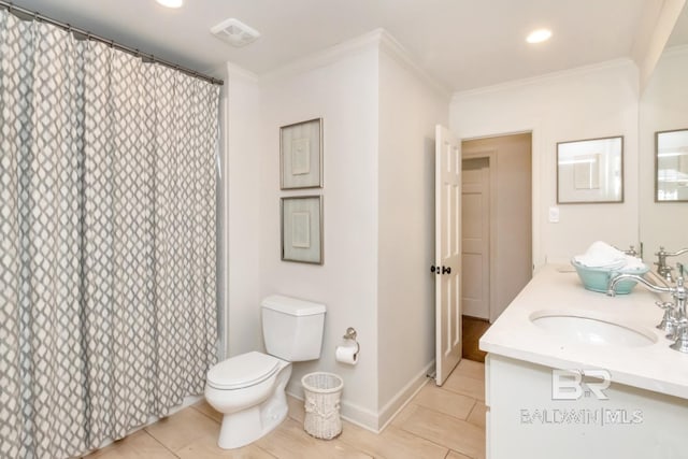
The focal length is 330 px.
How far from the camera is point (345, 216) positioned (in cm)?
208

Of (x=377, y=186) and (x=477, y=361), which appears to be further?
(x=477, y=361)

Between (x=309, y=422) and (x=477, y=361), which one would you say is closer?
(x=309, y=422)

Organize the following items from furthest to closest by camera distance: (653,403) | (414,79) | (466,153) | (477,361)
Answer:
(466,153) → (477,361) → (414,79) → (653,403)

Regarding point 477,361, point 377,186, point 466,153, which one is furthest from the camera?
point 466,153

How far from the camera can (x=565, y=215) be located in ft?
8.16

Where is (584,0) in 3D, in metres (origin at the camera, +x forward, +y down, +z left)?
(1.64, -1.13, -1.18)

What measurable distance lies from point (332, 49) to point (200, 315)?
1936 mm

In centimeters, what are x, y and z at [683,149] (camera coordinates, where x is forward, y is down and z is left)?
(149, -36, -151)

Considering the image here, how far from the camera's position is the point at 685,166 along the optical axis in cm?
148

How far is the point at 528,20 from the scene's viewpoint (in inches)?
71.4

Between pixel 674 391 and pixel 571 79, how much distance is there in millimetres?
2350

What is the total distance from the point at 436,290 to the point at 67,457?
7.72 ft

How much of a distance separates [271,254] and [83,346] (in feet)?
3.93

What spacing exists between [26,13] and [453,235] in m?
2.86

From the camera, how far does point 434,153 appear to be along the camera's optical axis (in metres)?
2.65

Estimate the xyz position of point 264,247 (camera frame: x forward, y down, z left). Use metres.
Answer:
(2.55, 0.14, 0.60)

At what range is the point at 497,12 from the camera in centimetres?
173

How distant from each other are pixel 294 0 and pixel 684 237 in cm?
208

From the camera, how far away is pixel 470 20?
1.81 meters

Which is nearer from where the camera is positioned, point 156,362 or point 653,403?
point 653,403

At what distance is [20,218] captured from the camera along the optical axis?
61.5 inches

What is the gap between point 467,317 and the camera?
4.13m
